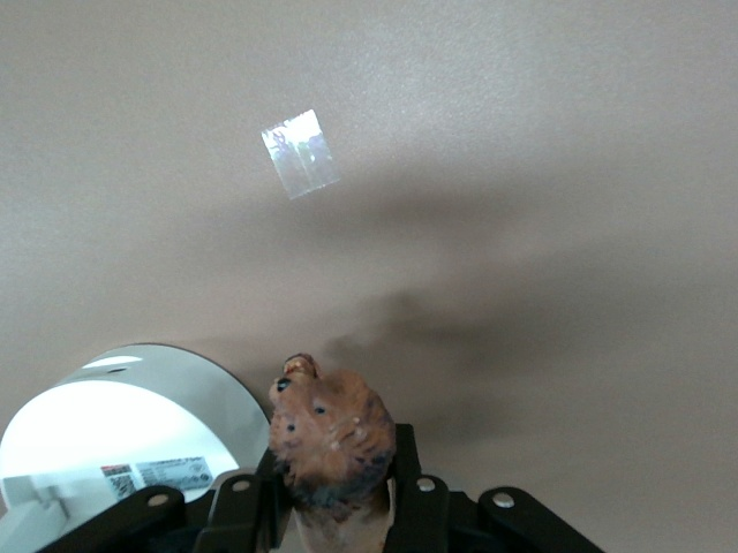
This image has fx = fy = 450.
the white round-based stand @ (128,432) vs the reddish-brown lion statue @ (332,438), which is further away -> The farther one is the white round-based stand.
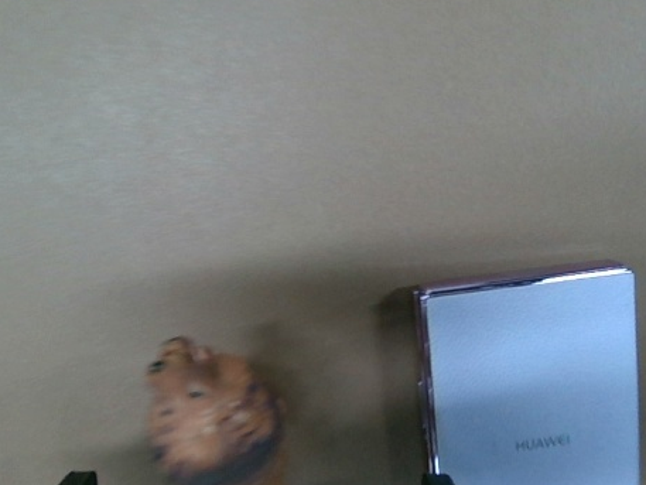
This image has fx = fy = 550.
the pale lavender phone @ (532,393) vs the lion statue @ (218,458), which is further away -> The farther one is the pale lavender phone.
